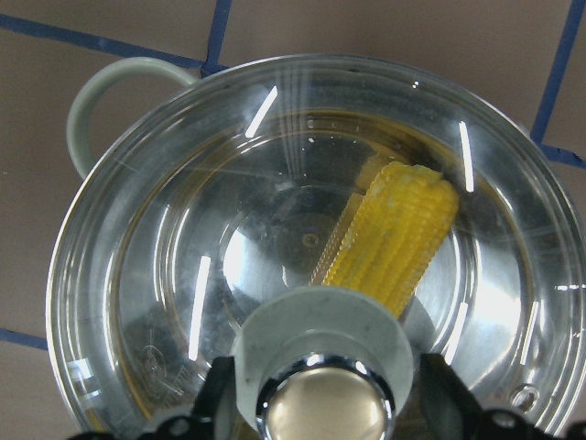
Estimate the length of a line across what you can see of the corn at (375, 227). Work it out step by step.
Actual size ≈ 6.0 cm
Edges: (344, 211), (432, 257)
Size in pixels = √((432 − 344)² + (257 − 211)²) = 99 px
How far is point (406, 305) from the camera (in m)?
0.26
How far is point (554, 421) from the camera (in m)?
0.19
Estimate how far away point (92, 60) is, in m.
0.30
